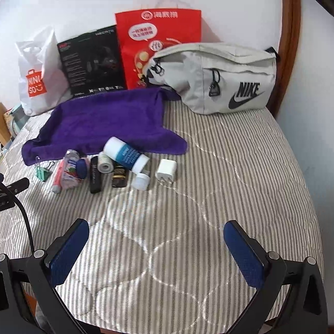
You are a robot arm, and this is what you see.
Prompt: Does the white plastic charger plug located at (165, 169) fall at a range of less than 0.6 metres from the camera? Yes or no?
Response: yes

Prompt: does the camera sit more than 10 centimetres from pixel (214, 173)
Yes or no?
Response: yes

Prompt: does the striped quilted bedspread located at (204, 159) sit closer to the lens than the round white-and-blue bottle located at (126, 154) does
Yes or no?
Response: no

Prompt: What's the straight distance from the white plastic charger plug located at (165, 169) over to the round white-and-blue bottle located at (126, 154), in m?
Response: 0.070 metres

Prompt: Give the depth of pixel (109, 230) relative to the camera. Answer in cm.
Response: 21.9 centimetres

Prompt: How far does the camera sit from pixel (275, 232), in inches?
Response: 8.2 inches

